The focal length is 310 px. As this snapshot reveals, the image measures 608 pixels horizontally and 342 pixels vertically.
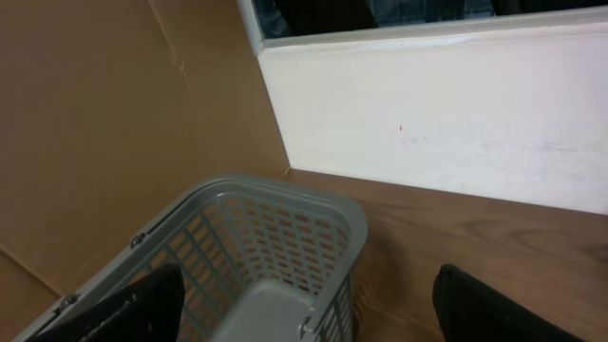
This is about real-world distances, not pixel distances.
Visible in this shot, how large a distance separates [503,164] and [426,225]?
203 millimetres

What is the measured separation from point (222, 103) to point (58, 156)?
1.071 ft

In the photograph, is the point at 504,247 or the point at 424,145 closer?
the point at 504,247

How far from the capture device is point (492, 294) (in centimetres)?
7.0

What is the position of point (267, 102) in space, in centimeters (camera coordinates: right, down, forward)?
(-10.3, -18.3, 81.7)

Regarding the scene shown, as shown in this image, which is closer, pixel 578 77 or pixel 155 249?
pixel 155 249

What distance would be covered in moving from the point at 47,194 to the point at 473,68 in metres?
0.72

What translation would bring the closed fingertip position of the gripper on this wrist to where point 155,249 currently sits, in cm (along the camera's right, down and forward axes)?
(-21.4, 7.7, 34.2)

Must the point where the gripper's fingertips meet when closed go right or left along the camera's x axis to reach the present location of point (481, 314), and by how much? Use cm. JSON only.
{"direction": "right", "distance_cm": 4.0}

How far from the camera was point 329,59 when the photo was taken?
68.3 cm

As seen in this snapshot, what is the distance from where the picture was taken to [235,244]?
55.4 cm

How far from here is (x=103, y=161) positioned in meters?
0.49

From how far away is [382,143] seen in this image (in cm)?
75.1

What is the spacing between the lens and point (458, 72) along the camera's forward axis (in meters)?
0.58

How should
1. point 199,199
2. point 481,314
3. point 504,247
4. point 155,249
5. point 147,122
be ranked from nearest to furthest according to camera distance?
1. point 481,314
2. point 155,249
3. point 199,199
4. point 147,122
5. point 504,247

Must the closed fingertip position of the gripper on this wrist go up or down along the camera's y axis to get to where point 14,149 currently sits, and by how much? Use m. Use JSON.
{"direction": "up", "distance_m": 0.062}

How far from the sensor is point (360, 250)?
0.32 m

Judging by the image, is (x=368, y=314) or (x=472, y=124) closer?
(x=368, y=314)

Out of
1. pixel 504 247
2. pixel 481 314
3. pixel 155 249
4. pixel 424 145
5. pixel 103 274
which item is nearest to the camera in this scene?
pixel 481 314

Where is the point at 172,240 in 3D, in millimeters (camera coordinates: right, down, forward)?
(-200, 104, 459)

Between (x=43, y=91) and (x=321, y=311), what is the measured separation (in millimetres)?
459

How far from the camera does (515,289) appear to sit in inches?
20.82

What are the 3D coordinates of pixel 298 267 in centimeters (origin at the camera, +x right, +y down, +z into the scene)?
(-1.3, 16.5, 52.9)

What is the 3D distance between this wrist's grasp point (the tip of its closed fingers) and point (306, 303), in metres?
0.51

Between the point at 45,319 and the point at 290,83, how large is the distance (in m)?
0.63

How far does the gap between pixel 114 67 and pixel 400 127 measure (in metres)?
0.56

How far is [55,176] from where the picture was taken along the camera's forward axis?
438mm
